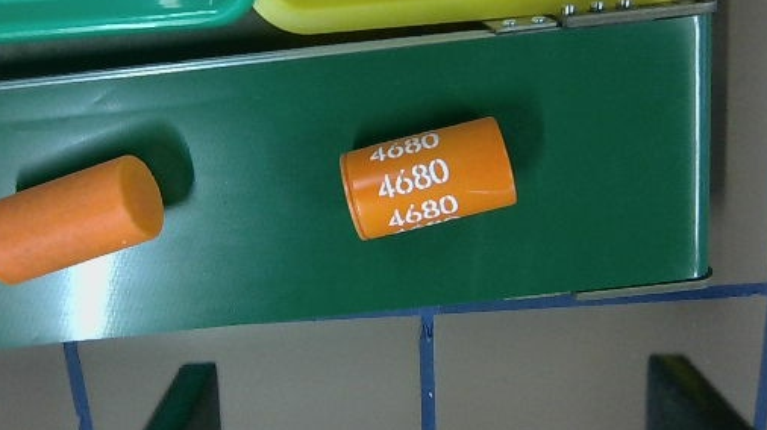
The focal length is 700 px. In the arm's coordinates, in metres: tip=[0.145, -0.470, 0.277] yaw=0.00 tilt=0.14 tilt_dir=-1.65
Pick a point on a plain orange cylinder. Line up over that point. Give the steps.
Plain orange cylinder: pixel (97, 211)
Spot straight below the gripper: (404, 145)
Error right in the image ≈ -0.155 m
Error up in the image ≈ -0.028 m
Image right, in the arm's axes = (cos(yaw), sin(yaw)) = (cos(0.00), sin(0.00)) = (1.000, 0.000)
Image up, in the arm's axes = (-sin(yaw), cos(yaw)) = (0.000, 1.000)
Move = error right · image right + error up · image up = -0.155 · (1.000, 0.000) + (-0.028) · (0.000, 1.000) = (-0.155, -0.028) m
Goal = tip + move = (0.145, -0.470) + (-0.155, -0.028) = (-0.010, -0.498) m
Length of the move = √((-0.155)² + (-0.028)²) = 0.158 m
Lined up before the move (within 0.02 m)? 0.158 ≥ 0.02, so no
